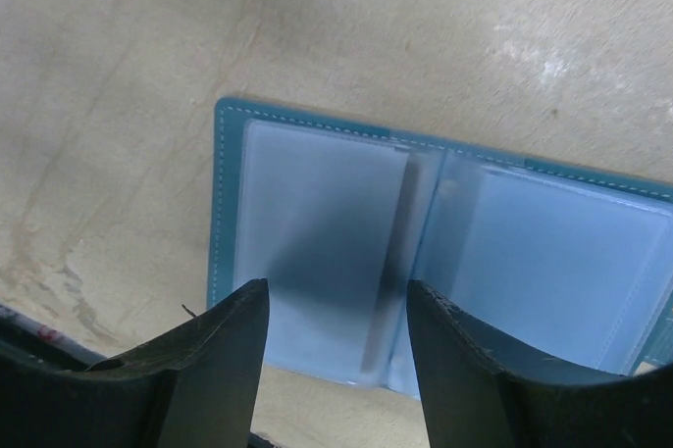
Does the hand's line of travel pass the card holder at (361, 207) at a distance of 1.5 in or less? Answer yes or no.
yes

